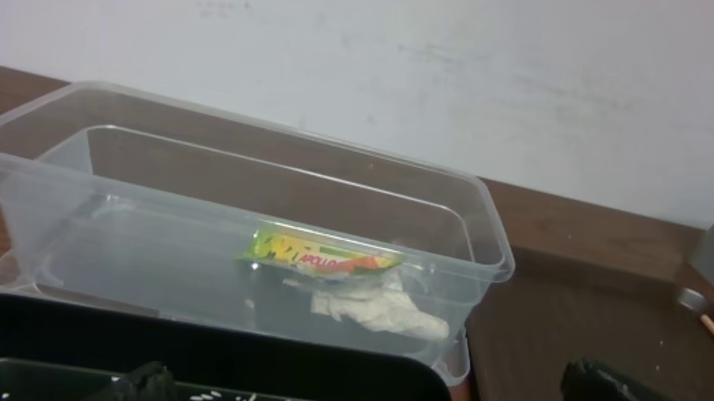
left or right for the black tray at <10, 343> left
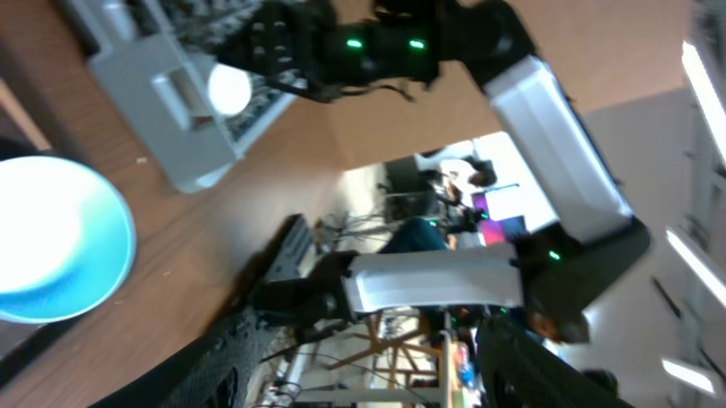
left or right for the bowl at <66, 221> left
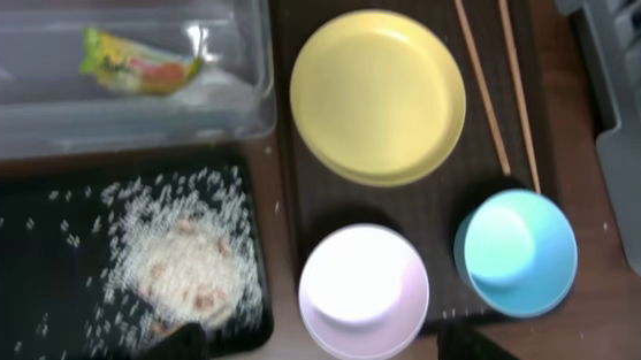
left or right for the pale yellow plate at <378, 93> right
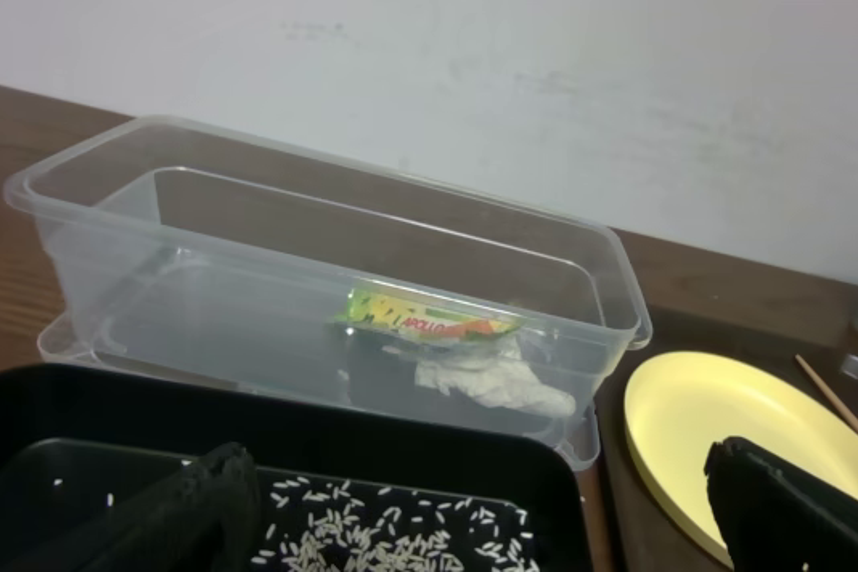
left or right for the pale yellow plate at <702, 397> right
